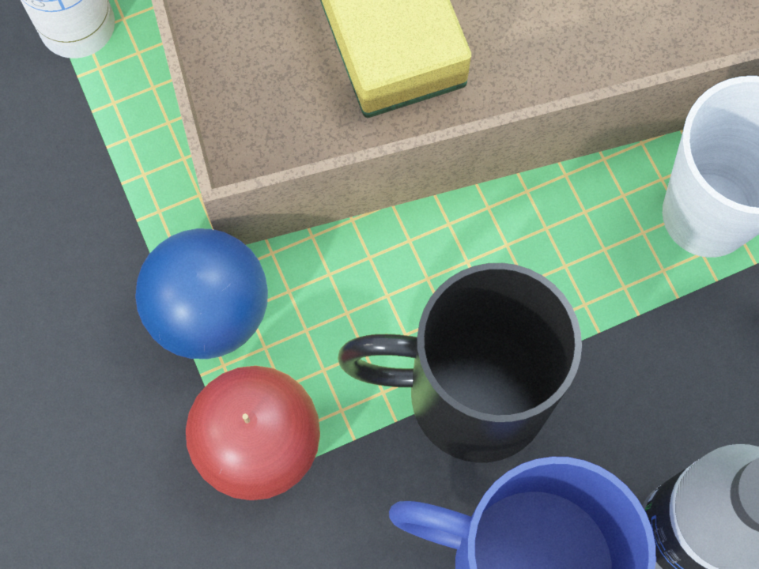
Input: I'm wondering how far the cup located at (723, 167) is from the ball located at (202, 293). (in mm) No need to be exact.
Output: 290
Input: please estimate depth for the mug located at (541, 521)
(in mm) No need to be exact.
Output: 646
Input: quick q: the spot at pixel (597, 102) under 1300mm from the cam? True or false?
Output: true
Input: How far are the mug located at (541, 521) and the spot at pixel (655, 125) from each other, in mm? No need to be exact.
Output: 222
Input: I need to know which of the spot at pixel (103, 89) and the ball located at (202, 293) is farther from the camera.
Output: spot at pixel (103, 89)
